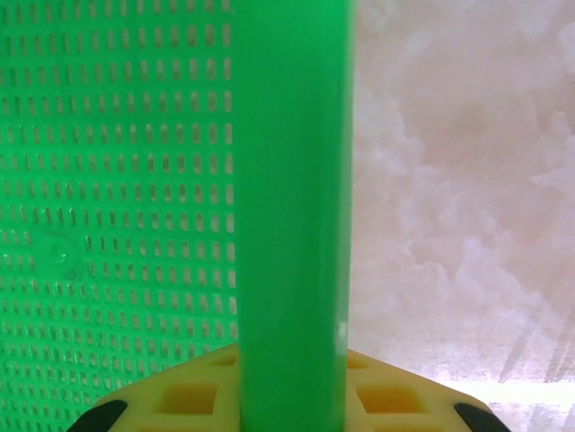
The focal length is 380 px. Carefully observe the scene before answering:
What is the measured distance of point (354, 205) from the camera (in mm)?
166

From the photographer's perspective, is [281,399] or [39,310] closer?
[281,399]

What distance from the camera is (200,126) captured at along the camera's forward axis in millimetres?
152

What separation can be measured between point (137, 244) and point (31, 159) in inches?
2.42

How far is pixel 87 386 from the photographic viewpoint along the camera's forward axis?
0.181 metres

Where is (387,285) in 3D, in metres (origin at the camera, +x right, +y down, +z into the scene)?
(0.045, 0.032, 0.171)

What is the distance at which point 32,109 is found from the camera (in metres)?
0.163

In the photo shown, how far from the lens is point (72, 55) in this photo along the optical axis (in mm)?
155

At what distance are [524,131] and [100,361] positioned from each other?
0.698 ft

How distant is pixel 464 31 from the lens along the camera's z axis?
0.147m

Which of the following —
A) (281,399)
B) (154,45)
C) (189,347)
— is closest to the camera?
(281,399)

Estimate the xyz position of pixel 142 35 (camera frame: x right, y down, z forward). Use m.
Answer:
(-0.057, -0.071, 0.149)

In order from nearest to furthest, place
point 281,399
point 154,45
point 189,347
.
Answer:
point 281,399 < point 154,45 < point 189,347

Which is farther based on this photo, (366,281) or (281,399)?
(366,281)

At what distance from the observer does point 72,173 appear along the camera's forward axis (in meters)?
0.165

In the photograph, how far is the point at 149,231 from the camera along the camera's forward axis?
163 mm

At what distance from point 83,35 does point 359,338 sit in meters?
0.177

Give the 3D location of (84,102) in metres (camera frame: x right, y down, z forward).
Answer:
(-0.085, -0.048, 0.159)

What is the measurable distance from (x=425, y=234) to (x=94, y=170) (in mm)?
146

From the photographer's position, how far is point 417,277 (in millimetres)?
169

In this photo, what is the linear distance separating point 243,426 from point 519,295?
15.3 cm

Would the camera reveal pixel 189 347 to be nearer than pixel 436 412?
No

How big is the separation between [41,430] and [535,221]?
0.259 m
